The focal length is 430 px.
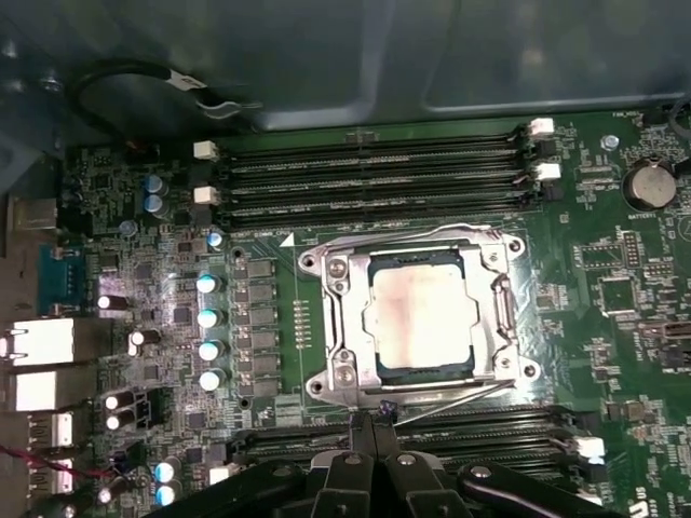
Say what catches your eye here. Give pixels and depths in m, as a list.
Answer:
- cpu (418,319): 0.186 m

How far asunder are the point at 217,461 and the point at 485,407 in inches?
4.54

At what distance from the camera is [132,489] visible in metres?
0.184

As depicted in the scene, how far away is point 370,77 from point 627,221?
138 millimetres

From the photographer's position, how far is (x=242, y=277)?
19.4 cm

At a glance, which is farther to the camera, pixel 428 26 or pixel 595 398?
pixel 595 398

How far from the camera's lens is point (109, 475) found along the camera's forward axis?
0.545 ft

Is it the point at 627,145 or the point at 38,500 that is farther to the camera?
the point at 627,145

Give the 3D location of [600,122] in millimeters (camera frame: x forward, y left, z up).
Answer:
(206, -125, 69)

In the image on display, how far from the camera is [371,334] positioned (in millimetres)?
187

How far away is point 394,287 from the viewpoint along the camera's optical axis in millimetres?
187

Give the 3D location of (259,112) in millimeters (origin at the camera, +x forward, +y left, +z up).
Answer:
(195, 39, 70)

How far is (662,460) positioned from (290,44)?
0.231 metres

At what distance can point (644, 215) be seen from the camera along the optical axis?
20.0cm

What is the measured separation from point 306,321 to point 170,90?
110 millimetres

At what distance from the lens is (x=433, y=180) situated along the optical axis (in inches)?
7.85

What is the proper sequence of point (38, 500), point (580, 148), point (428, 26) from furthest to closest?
point (580, 148)
point (38, 500)
point (428, 26)

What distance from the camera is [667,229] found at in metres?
0.200
